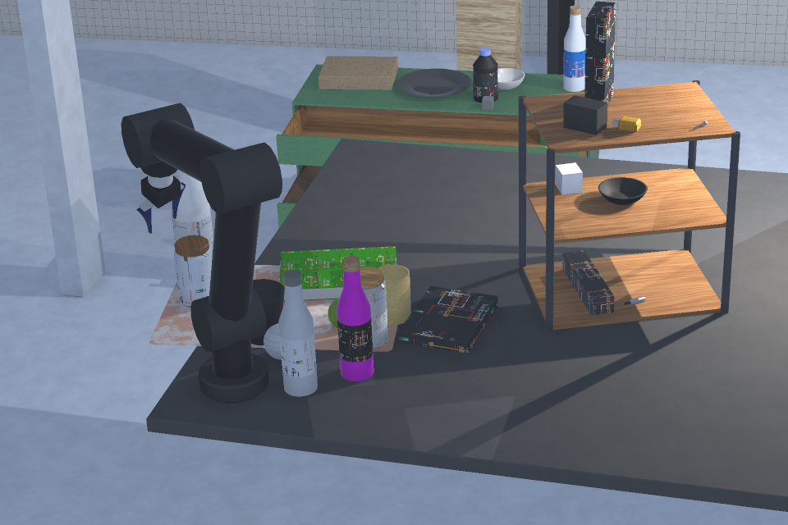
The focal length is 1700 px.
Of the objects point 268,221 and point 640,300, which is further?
point 268,221

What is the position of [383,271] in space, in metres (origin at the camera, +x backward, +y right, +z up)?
(-3.216, -0.019, -0.016)

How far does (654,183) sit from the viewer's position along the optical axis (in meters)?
3.267

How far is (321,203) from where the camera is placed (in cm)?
366.9

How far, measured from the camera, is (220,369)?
9.801 ft

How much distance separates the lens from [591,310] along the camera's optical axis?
318.6 centimetres

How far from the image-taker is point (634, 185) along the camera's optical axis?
3.225 metres

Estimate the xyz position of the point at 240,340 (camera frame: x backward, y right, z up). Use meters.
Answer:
(-2.960, -0.269, -0.137)

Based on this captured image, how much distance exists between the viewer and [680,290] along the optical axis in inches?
128.42

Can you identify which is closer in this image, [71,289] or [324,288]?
[324,288]

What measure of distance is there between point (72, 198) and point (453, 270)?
150.8cm

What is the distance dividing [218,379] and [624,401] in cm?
71.1

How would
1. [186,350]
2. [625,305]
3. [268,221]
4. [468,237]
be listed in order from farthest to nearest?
[268,221] > [186,350] > [468,237] > [625,305]

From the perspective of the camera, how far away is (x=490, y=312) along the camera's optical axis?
320.5 cm

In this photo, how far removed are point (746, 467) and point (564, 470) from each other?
11.63 inches

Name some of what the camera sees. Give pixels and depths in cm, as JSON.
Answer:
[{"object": "plug", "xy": [627, 124], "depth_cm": 303.7}]

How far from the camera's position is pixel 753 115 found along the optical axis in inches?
218.72

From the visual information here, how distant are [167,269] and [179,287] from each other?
1.510 meters
